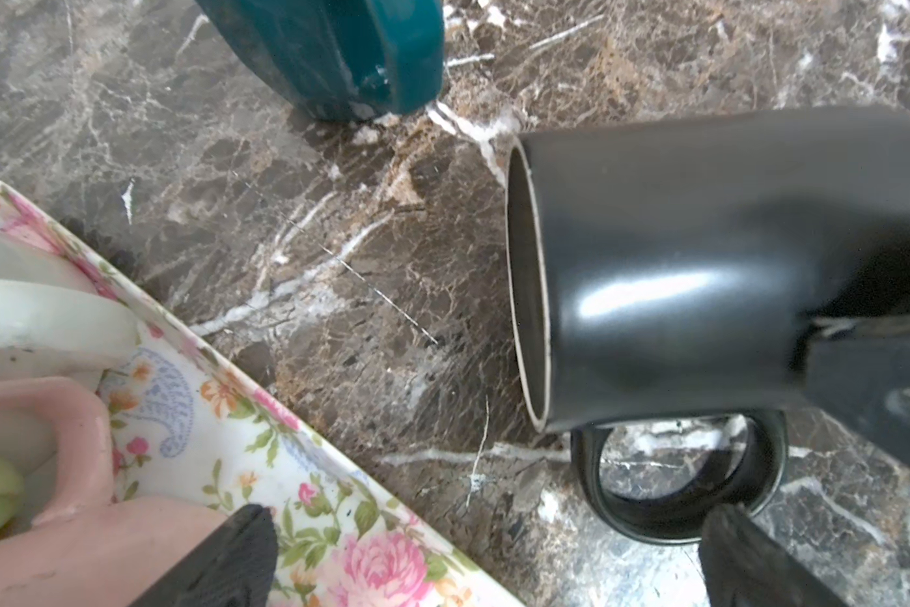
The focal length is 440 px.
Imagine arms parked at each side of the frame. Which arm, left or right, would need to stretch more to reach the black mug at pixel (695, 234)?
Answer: left
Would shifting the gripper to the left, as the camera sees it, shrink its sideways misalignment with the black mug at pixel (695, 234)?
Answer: no
